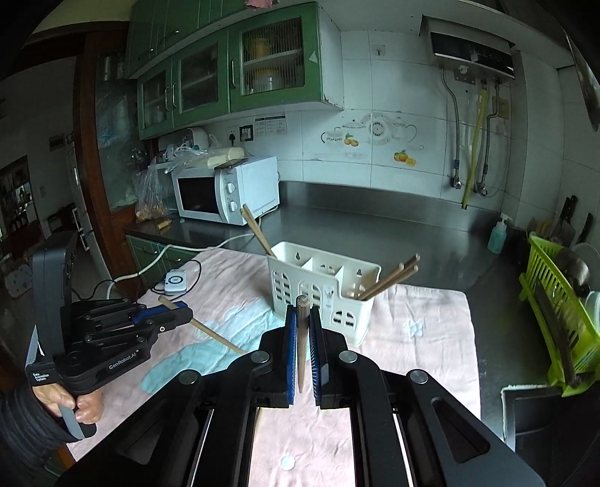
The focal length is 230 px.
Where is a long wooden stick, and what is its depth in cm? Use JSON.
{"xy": [244, 210], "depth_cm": 36.0}
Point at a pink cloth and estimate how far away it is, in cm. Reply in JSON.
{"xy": [303, 432], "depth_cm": 25.6}
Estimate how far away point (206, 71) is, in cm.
69.3
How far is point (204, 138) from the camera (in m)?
1.09
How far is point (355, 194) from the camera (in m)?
1.02
